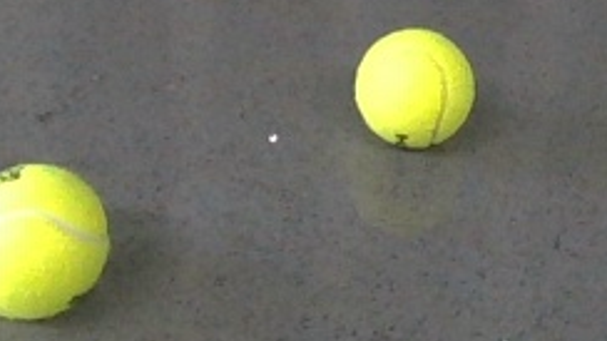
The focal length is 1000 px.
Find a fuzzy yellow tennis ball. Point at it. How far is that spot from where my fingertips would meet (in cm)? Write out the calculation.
Where the fingertips would meet: pixel (378, 246), depth: about 10.2 cm
Fuzzy yellow tennis ball: pixel (411, 78), depth: about 53.6 cm
Ahead = object depth - fingertip depth = 53.6 - 10.2 = 43.4 cm
Right of the fingertips: about 5.6 cm
Down from the fingertips: about 0.1 cm
Total distance = sqrt(ahead^2 + right^2 + down^2) = sqrt(43.4^2 + 5.6^2 + 0.1^2) = 43.8 cm
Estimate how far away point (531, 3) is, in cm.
72.3
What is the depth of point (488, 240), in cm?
50.5
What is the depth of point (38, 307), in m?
0.426
